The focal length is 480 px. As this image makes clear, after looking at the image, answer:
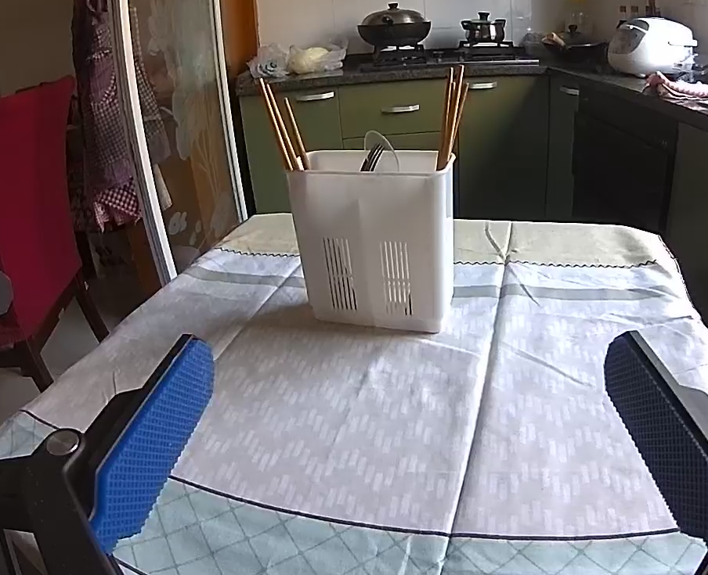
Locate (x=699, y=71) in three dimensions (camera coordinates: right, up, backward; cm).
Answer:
(114.1, 67.7, -117.2)

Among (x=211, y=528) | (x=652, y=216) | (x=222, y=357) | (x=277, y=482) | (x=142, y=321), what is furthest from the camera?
(x=652, y=216)

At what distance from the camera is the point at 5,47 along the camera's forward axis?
210.9 centimetres

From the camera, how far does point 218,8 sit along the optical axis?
1512 millimetres

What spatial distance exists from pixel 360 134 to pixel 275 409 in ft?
5.380

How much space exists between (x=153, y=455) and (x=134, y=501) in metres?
0.012

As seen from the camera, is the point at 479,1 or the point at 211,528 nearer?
the point at 211,528

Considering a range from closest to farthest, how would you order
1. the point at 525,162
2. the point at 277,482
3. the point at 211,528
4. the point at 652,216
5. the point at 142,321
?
the point at 211,528 < the point at 277,482 < the point at 142,321 < the point at 652,216 < the point at 525,162

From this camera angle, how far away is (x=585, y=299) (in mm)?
456

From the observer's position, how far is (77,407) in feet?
1.274

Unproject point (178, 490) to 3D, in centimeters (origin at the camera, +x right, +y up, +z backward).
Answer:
(-12.8, -15.0, -31.3)

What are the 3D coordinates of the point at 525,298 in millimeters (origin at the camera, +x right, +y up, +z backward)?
(175, -14, -474)

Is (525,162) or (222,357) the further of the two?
(525,162)

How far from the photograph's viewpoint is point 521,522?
264 millimetres

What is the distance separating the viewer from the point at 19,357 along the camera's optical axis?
1.015 m

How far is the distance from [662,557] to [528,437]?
0.445 feet

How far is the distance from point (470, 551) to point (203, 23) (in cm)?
168.1

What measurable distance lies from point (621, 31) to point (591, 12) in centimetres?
80.1

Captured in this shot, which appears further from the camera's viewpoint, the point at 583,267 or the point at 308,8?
the point at 308,8

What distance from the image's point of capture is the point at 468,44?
1.952 metres

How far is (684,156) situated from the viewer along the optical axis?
94.9 cm

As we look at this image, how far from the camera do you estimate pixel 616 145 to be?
4.188 feet

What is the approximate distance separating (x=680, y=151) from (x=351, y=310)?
101.0 centimetres
